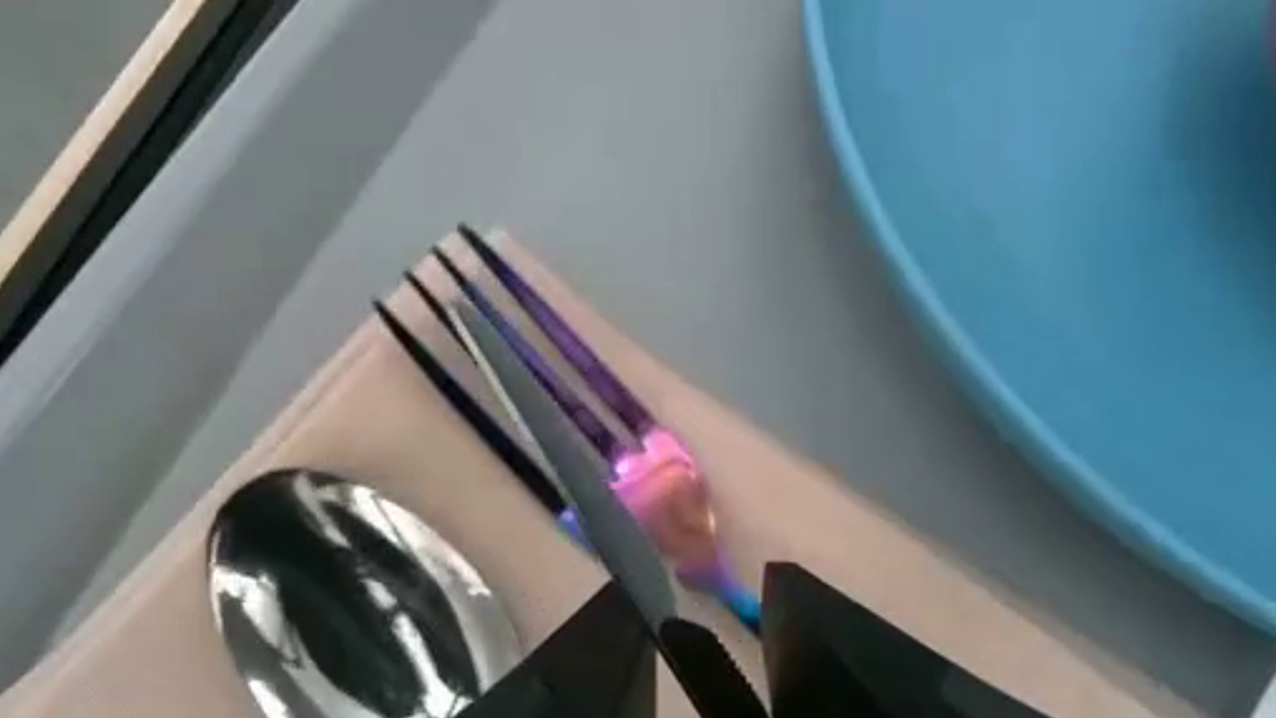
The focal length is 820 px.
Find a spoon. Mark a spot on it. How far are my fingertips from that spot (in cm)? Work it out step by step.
Where the fingertips would meet: pixel (719, 601), depth ≈ 11.0 cm
Spoon: pixel (367, 628), depth ≈ 12.5 cm
Ahead = object depth - fingertip depth = 12.5 - 11.0 = 1.5 cm
Right of the fingertips ≈ -5.3 cm
Down from the fingertips ≈ 0.7 cm
Straight-line distance = √(ahead² + right² + down²) = √(1.5² + (-5.3)² + 0.7²) = 5.6 cm
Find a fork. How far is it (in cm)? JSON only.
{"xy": [656, 480], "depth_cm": 14.1}
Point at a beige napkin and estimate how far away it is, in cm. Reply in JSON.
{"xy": [131, 689], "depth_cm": 13.1}
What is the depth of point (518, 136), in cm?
17.4
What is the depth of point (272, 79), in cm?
15.2
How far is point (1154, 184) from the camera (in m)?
0.172
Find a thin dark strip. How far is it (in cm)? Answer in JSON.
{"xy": [440, 377], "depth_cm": 14.9}
